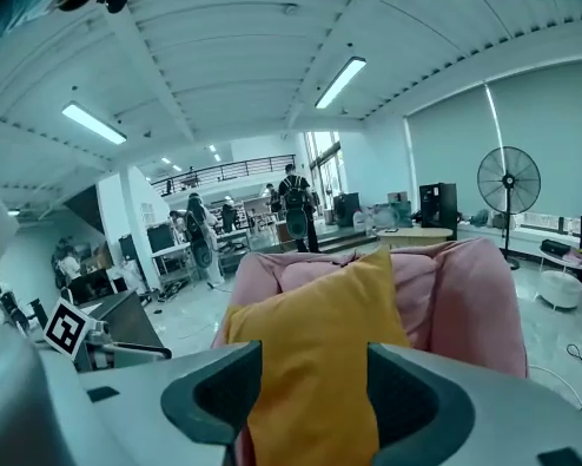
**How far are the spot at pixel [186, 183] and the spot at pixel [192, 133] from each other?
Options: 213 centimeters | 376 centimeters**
376 centimeters

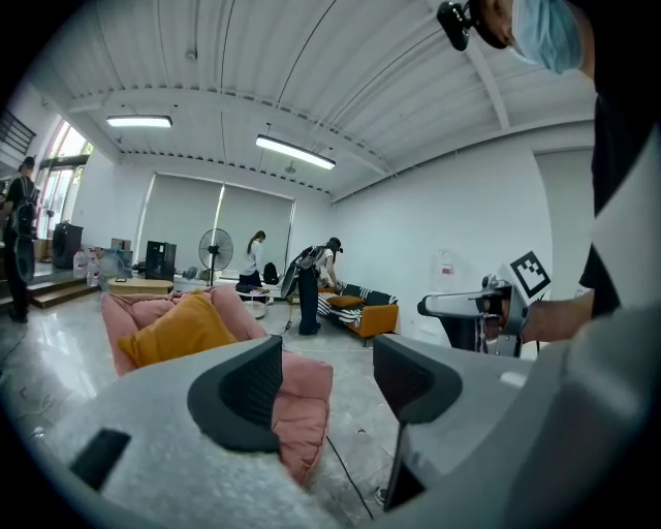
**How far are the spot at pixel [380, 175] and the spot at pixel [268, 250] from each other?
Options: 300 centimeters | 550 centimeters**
300 centimeters

